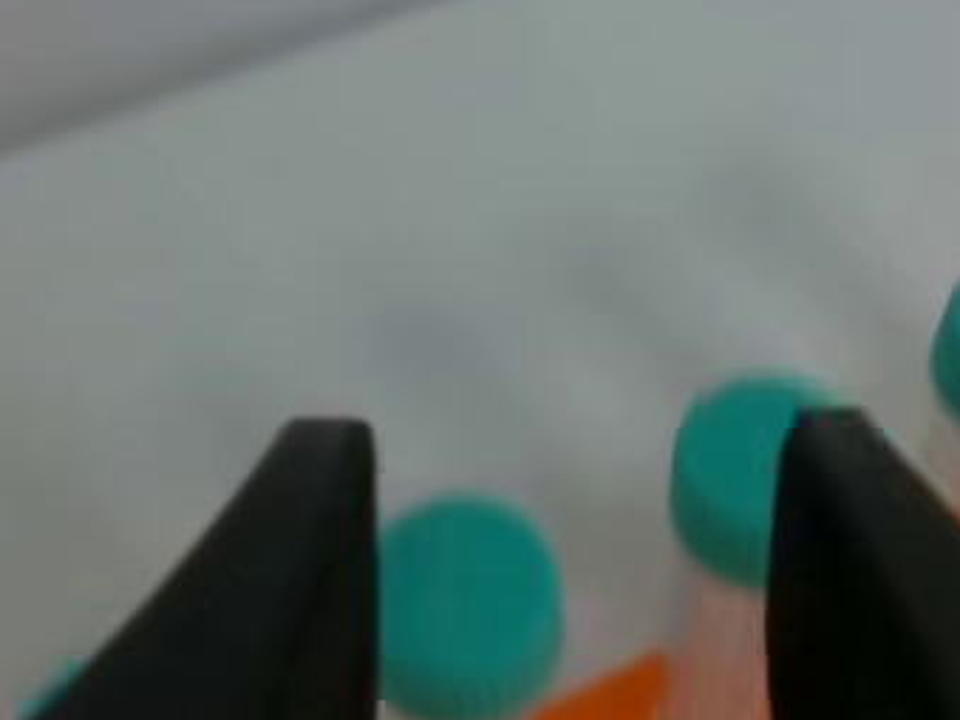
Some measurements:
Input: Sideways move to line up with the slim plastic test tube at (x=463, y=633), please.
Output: left 11 millimetres
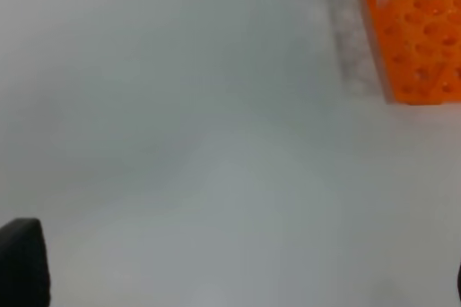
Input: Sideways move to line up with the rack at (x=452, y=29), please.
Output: right 179 millimetres
